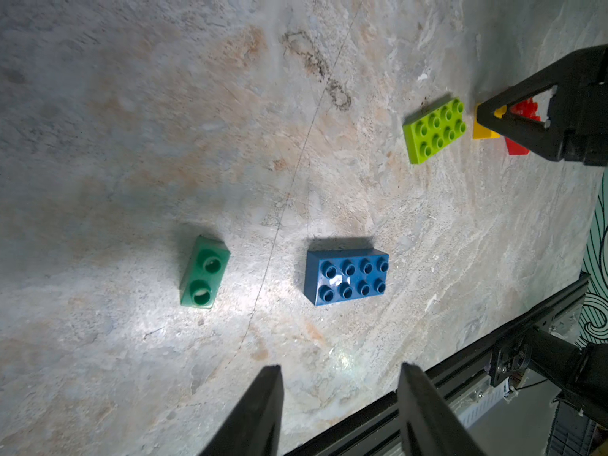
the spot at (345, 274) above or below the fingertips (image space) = above
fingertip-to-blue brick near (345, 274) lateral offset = right: 4 mm
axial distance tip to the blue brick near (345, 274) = 84 mm
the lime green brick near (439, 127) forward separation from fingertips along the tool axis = 161 mm
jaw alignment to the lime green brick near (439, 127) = right: 82 mm / up: 65 mm
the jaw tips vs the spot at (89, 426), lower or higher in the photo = higher
